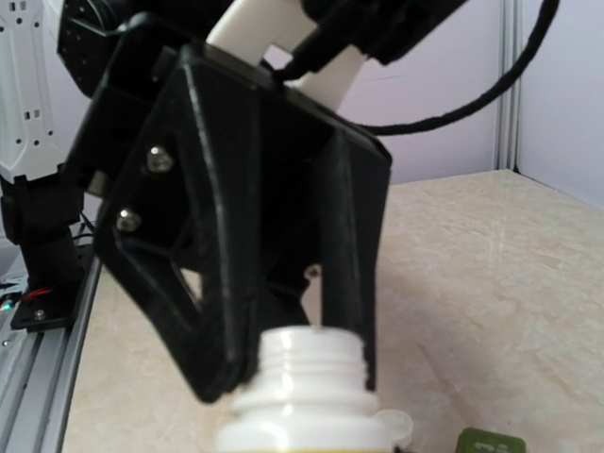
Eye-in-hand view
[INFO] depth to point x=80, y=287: 52cm
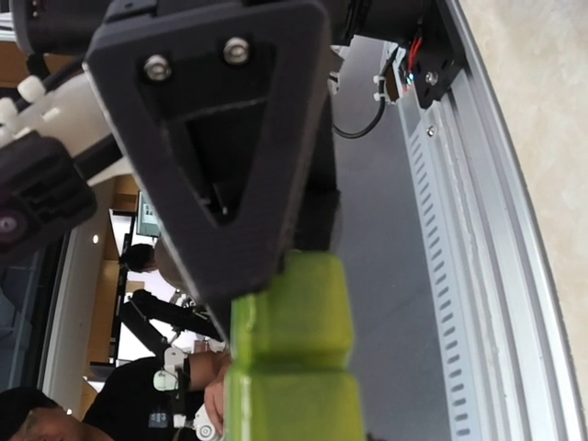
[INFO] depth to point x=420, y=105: 42cm
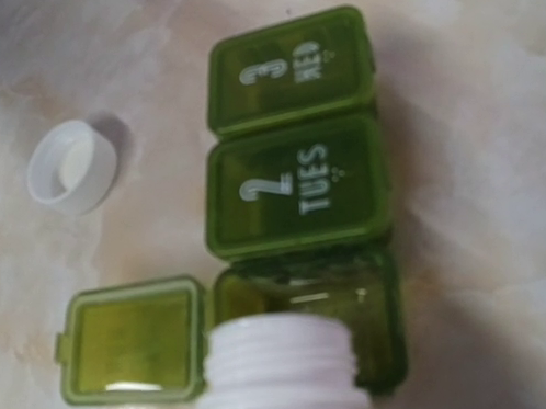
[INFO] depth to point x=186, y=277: 12cm
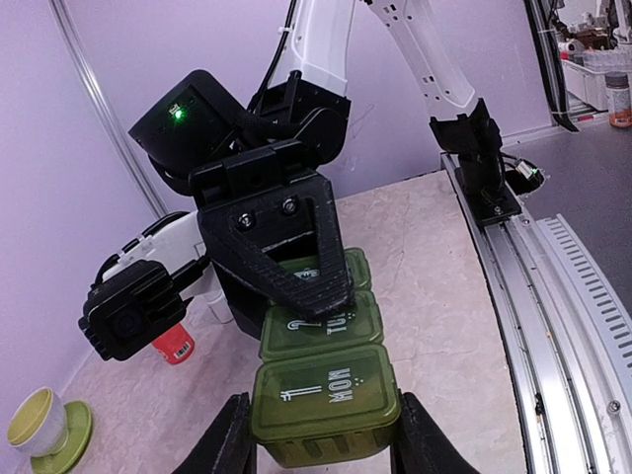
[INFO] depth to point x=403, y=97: 66cm
